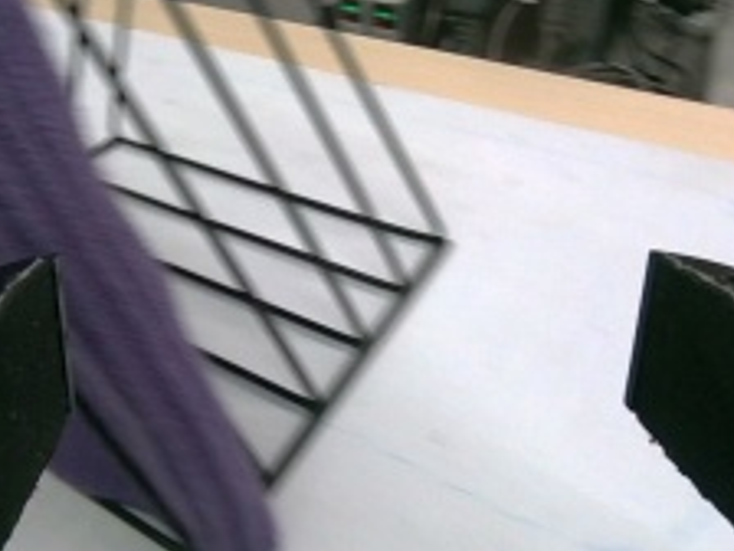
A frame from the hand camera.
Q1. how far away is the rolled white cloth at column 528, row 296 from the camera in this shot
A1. rolled white cloth not found

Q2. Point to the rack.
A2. column 286, row 280

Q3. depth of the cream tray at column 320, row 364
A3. not found

